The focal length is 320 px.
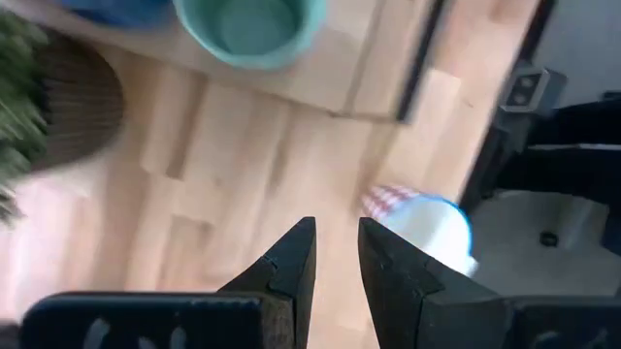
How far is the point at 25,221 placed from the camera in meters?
0.331

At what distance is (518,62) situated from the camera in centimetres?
35.6

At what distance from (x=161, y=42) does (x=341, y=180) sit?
0.733 ft

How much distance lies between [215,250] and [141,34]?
0.755 ft

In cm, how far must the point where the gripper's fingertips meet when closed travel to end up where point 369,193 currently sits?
25.7

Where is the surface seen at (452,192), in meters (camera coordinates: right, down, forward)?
(0.169, 0.018, 0.379)

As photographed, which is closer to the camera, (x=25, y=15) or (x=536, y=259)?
(x=25, y=15)

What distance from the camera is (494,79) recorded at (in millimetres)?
358

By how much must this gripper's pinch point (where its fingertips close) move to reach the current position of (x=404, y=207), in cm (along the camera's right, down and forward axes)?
(6.6, 0.7, 15.3)

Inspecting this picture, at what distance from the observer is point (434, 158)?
1.208 feet

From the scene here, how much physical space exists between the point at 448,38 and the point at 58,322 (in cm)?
39.5

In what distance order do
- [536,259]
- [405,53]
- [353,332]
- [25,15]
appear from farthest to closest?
[536,259]
[353,332]
[405,53]
[25,15]

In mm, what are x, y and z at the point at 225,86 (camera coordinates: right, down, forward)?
(-91, -95, 328)

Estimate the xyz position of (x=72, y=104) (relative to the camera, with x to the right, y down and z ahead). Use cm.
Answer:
(-18.1, -5.5, 23.4)

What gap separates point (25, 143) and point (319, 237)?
274 millimetres

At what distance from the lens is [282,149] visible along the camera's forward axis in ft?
1.139

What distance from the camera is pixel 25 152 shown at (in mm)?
189

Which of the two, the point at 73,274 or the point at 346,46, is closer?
the point at 346,46

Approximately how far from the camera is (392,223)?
0.265m

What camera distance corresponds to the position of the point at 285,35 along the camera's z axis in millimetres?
281

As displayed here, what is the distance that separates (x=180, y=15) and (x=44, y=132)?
12.6cm

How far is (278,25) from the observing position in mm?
279

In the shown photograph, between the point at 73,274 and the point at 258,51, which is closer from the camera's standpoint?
the point at 258,51

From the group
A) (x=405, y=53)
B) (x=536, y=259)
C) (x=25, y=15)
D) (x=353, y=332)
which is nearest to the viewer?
(x=25, y=15)

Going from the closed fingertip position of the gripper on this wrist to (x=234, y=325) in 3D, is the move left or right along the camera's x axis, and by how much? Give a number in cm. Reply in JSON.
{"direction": "left", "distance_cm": 1.9}

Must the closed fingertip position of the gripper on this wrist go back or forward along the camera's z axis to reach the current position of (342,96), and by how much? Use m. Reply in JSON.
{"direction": "forward", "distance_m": 0.188}

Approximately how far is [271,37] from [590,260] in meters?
1.862
